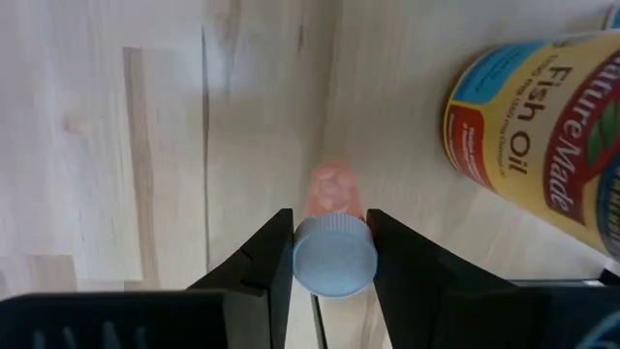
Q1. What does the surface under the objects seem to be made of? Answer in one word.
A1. Wood

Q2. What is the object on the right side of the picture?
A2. It is a Nature Made fish oil bottle.

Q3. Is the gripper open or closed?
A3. The gripper is partly closed, with its fingers around a round, pale cap.

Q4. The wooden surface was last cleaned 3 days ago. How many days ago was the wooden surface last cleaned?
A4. The wooden surface was last cleaned 3 days ago.

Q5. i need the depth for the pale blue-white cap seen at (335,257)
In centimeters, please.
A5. 9.2

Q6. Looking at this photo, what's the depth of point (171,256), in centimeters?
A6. 21.9

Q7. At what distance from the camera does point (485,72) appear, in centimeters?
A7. 13.8

